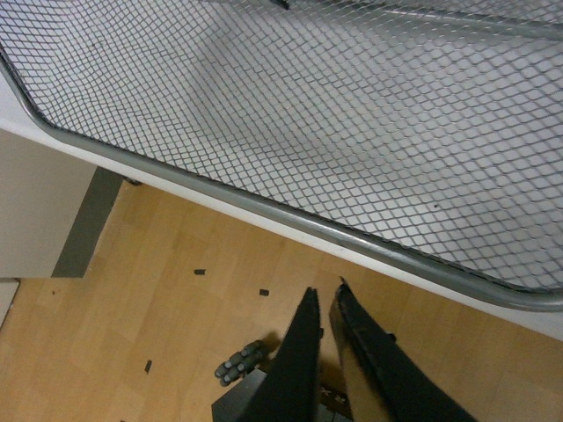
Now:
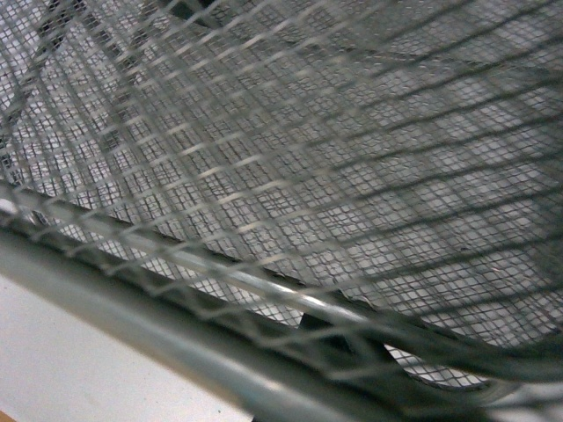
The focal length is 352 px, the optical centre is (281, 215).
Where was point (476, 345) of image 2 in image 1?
on the gripper
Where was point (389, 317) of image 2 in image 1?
on the gripper
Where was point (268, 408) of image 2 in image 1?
on the gripper
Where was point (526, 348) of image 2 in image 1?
on the gripper
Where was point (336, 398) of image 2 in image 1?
on the gripper
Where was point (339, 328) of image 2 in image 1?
on the gripper
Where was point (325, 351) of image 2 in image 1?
on the gripper
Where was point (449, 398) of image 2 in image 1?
on the gripper
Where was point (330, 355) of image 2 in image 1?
on the gripper
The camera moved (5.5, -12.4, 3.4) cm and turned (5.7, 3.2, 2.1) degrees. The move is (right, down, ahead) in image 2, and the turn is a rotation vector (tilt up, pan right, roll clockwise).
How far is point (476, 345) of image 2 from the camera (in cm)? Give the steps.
Match in image 1: it moves with the camera, so can't triangulate
Estimated depth ≈ 7.4 cm
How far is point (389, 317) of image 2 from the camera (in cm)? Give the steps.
Match in image 1: it moves with the camera, so can't triangulate
Estimated depth ≈ 7.8 cm
